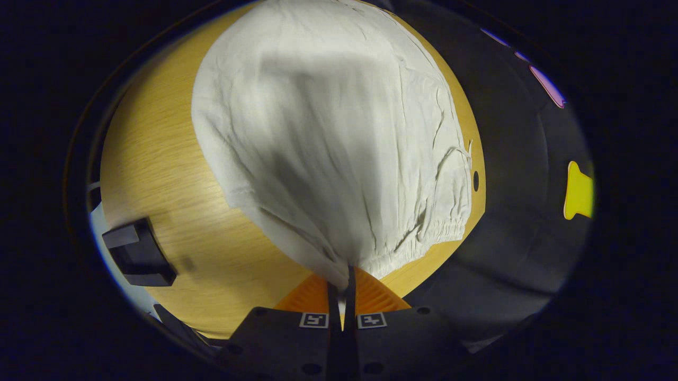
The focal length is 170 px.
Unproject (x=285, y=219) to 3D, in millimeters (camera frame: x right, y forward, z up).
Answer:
(-37, 111, -20)

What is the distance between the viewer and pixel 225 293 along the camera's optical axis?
8.9 cm

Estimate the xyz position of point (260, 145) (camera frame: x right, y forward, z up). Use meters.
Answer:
(-0.055, 0.105, 0.039)

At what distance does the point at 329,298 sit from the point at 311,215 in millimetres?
67

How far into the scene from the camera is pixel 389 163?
155mm

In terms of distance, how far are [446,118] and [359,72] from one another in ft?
0.638

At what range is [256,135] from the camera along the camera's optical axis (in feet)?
0.337

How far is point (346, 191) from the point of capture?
0.135 metres

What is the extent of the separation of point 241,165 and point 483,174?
2.003 ft

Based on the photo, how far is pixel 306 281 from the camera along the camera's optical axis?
10.7 cm

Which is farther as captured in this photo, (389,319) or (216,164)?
(216,164)

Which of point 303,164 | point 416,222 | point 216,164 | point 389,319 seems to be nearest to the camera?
point 389,319

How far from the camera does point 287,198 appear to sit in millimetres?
114

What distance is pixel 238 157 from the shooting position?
9.7 cm

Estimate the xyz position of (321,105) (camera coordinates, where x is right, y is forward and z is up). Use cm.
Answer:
(-1.6, 12.5, 8.6)

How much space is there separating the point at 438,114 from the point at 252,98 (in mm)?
278

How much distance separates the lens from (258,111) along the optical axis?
0.330 feet

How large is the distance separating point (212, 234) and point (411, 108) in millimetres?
253

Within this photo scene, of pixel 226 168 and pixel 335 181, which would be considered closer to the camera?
pixel 226 168

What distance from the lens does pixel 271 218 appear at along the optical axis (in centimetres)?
10.7

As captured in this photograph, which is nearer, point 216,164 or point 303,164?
point 216,164

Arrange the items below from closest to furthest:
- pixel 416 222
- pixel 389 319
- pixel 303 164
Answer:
pixel 389 319 → pixel 303 164 → pixel 416 222

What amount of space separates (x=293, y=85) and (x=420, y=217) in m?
0.193
